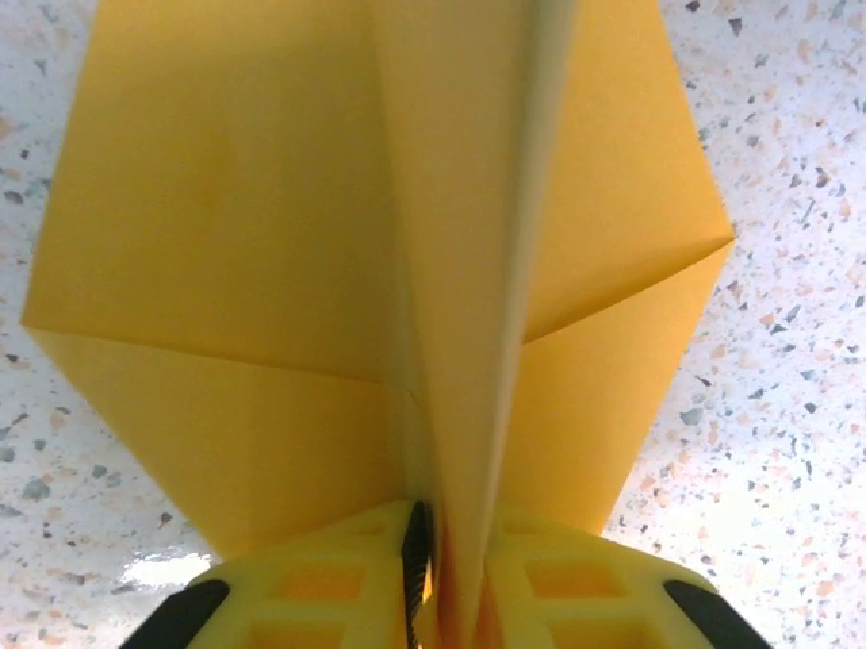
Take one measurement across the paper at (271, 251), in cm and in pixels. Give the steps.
Physical size ≈ 10.3 cm
Edges: (51, 194), (679, 357)
Size in pixels = √((679 − 51)² + (357 − 194)²) = 649 px
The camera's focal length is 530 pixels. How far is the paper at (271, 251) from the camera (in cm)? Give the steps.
Distance = focal length × physical size / size in pixels = 530 × 10.3 / 649 = 8.4 cm
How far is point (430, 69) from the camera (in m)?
0.07
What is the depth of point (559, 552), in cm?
6.9
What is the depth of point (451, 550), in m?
0.08
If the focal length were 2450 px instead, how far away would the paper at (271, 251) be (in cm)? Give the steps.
Distance = focal length × physical size / size in pixels = 2450 × 10.3 / 649 = 38.9 cm
